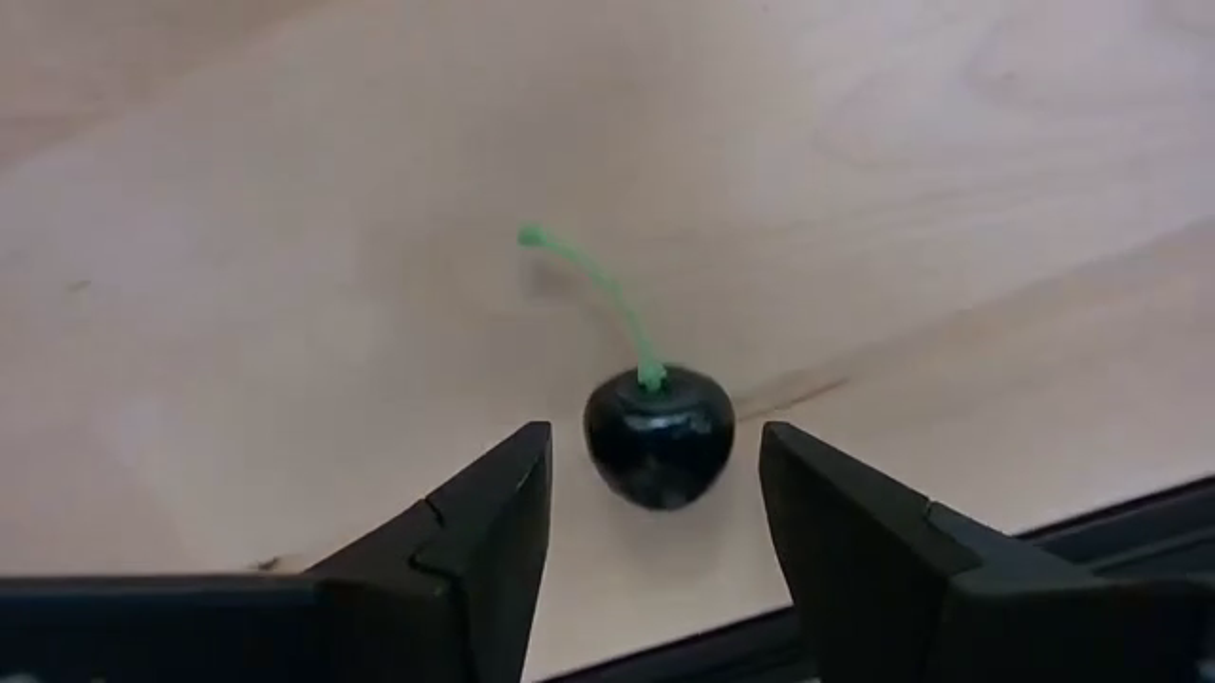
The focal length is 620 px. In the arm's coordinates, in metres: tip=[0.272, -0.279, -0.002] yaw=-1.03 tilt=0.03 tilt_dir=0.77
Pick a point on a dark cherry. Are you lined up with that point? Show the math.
Dark cherry: at (657, 435)
Going straight down, the gripper lands at: (668, 454)
Gap right in the image: about -0.002 m
Gap up in the image: about 0.006 m
Image right, in the arm's axes = (cos(yaw), sin(yaw)) = (cos(-1.03), sin(-1.03)) = (0.515, -0.857)
Image up, in the arm's axes = (-sin(yaw), cos(yaw)) = (0.857, 0.515)
Move = gap right * image right + gap up * image up = -0.002 * (0.515, -0.857) + 0.006 * (0.857, 0.515) = (0.004, 0.005) m
Target = tip + move = (0.272, -0.279) + (0.004, 0.005) = (0.276, -0.274) m
Length of the move = sqrt(0.004^2 + 0.005^2) = 0.006 m
Lined up (within 0.02 m)? 0.006 < 0.02, so yes
